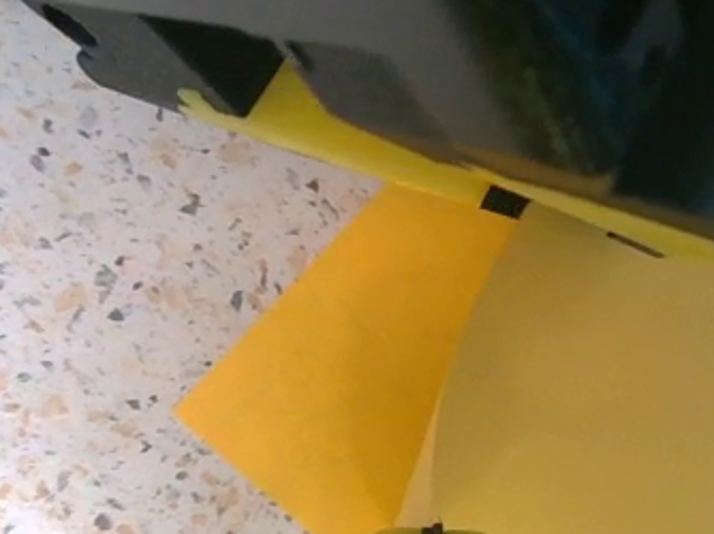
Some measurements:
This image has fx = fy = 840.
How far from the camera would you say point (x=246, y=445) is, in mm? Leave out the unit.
139
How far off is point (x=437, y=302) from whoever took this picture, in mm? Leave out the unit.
145
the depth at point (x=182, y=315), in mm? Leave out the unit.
138
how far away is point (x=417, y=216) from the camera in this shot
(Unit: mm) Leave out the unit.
145
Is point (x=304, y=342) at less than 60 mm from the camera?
no
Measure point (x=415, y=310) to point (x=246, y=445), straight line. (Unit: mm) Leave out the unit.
36
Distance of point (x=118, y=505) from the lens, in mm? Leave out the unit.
136
